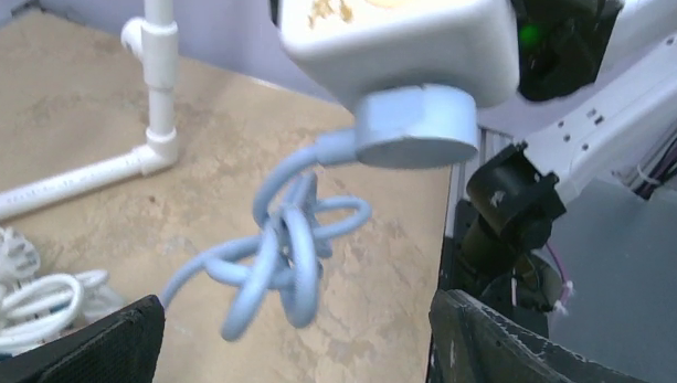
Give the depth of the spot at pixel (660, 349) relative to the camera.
About 52.1 cm
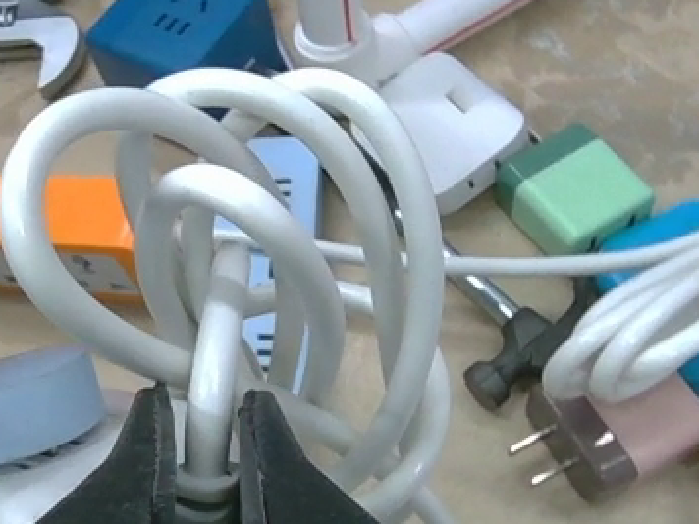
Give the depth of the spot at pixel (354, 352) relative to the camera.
About 33.9 cm
